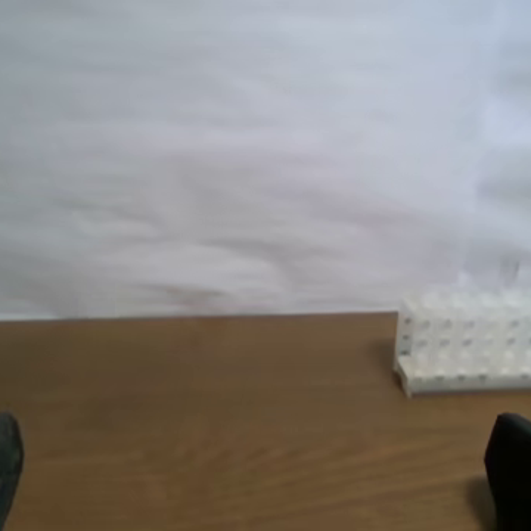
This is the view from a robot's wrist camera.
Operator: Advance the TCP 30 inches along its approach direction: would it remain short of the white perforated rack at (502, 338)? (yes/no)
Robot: No
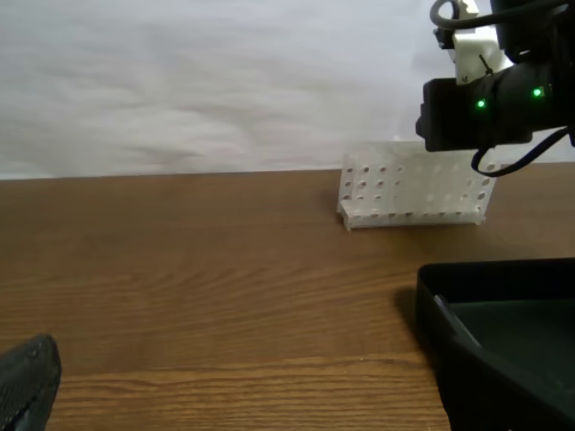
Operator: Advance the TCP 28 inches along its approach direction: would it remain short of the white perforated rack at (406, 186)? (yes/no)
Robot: No
